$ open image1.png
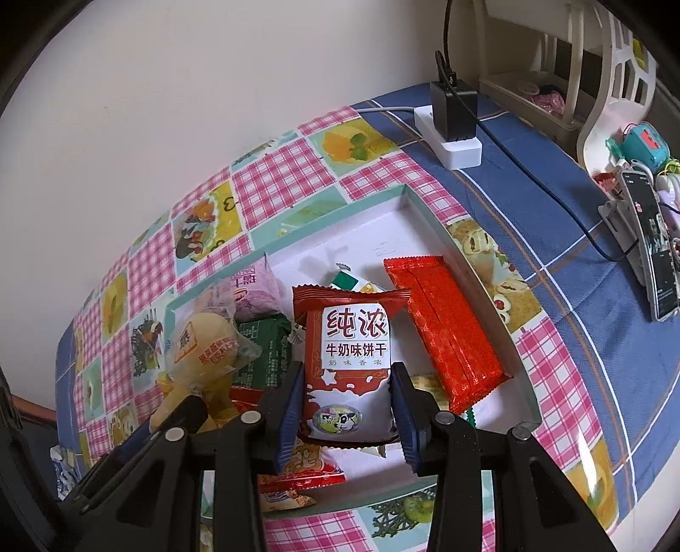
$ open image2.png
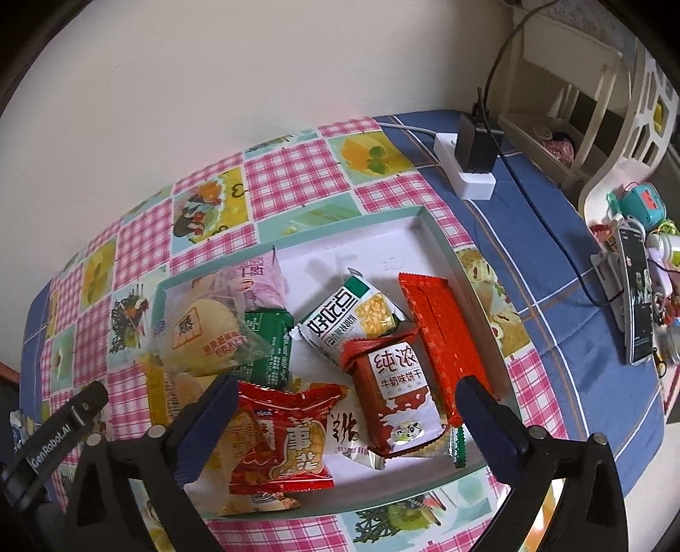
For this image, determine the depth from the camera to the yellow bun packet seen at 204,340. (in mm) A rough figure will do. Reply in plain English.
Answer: Along the camera's viewing axis, the yellow bun packet seen at 204,340 is 155 millimetres out.
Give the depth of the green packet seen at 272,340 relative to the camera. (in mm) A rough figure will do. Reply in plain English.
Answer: In this image, the depth of the green packet seen at 272,340 is roughly 190 millimetres.
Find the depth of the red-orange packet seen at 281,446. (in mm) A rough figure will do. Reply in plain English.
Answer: The red-orange packet seen at 281,446 lies at roughly 121 millimetres from the camera.
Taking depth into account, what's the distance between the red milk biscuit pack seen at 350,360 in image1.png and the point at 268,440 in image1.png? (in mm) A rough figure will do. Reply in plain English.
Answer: The distance from the red milk biscuit pack seen at 350,360 in image1.png to the point at 268,440 in image1.png is 51 millimetres.
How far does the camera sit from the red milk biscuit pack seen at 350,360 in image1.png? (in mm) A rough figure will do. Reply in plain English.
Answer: From where the picture was taken, the red milk biscuit pack seen at 350,360 in image1.png is about 110 millimetres away.
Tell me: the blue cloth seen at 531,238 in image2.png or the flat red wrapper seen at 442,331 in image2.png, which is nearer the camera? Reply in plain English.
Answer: Looking at the blue cloth seen at 531,238 in image2.png and the flat red wrapper seen at 442,331 in image2.png, what sits nearer the lens is the flat red wrapper.
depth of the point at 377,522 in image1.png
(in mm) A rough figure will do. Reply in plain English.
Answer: The point at 377,522 in image1.png has a depth from the camera of 146 millimetres.
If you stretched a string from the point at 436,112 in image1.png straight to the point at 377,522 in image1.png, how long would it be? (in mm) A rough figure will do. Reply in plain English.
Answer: A straight line from the point at 436,112 in image1.png to the point at 377,522 in image1.png would be 393 millimetres long.
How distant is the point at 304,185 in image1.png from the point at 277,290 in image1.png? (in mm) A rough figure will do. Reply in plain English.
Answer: The segment joining the point at 277,290 in image1.png and the point at 304,185 in image1.png has a length of 151 millimetres.
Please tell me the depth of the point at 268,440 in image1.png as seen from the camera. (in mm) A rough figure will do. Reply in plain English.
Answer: The range from the camera to the point at 268,440 in image1.png is 69 millimetres.
